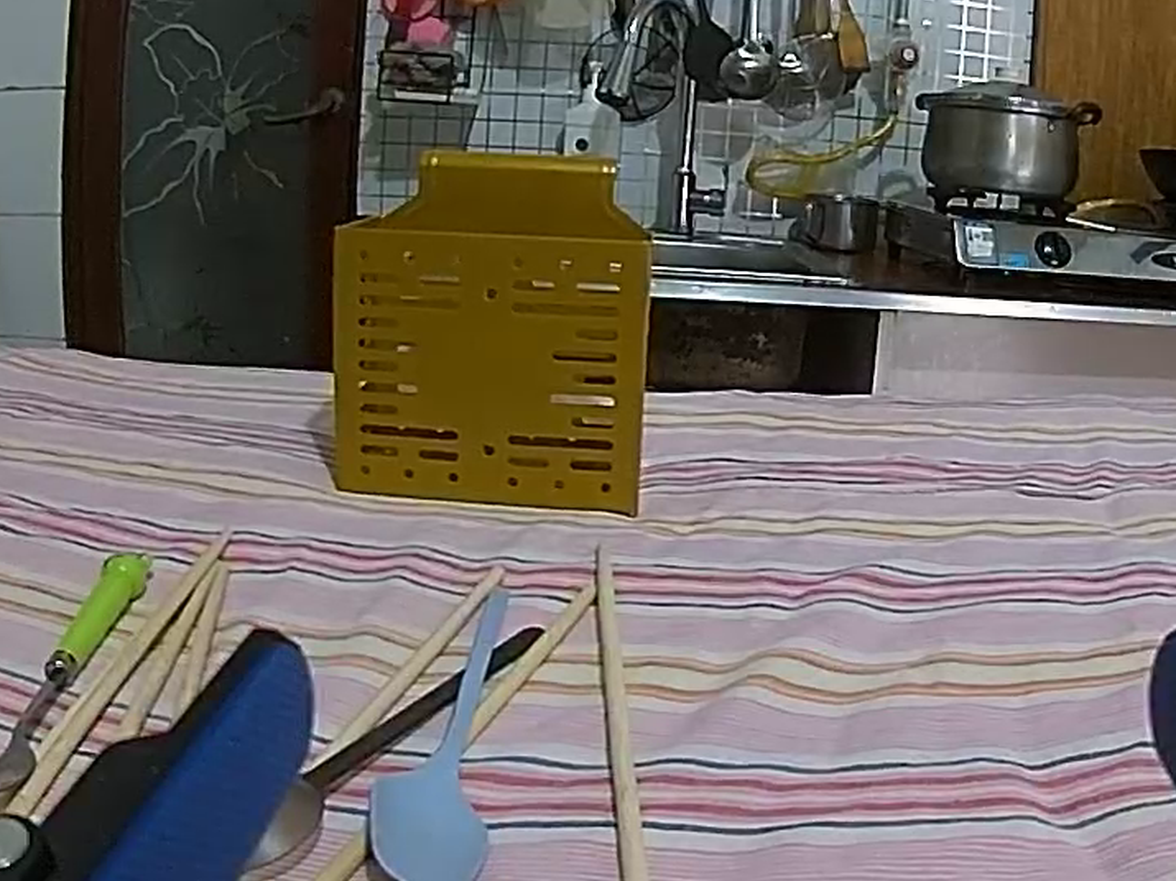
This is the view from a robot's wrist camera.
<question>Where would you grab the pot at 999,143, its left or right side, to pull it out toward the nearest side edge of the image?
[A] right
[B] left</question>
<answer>[A] right</answer>
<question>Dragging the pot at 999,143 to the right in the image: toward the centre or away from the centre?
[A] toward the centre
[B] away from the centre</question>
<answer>[B] away from the centre</answer>
